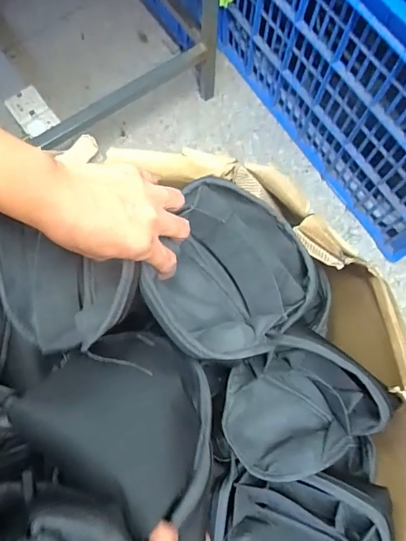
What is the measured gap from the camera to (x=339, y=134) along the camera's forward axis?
101.5 centimetres

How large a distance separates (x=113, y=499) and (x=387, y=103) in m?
0.843

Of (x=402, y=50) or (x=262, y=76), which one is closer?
(x=402, y=50)

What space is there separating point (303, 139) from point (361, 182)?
217mm

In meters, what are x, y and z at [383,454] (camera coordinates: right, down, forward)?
(0.214, 0.218, 0.497)

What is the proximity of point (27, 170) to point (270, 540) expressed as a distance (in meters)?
0.480

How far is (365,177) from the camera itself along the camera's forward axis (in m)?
1.034

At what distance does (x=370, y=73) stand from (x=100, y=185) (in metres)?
0.753

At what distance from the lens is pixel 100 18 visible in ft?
4.242

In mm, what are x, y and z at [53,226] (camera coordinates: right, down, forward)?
(-100, -29, 273)

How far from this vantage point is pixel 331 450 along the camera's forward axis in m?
0.463

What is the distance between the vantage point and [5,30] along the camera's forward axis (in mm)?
1241

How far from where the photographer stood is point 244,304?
0.416m

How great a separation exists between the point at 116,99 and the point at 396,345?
0.845 metres

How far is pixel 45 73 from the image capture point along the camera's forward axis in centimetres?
119.1

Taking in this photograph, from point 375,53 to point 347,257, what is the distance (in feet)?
1.762

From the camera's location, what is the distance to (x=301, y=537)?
0.489 meters

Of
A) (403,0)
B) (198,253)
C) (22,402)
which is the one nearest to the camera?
(22,402)

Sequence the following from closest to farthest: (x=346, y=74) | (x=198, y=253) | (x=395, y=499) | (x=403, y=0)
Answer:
1. (x=198, y=253)
2. (x=395, y=499)
3. (x=403, y=0)
4. (x=346, y=74)

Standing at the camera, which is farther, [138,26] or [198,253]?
[138,26]

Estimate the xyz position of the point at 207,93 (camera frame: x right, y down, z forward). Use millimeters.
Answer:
(12, -517, 1212)

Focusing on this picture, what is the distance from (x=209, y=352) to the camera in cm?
33.4
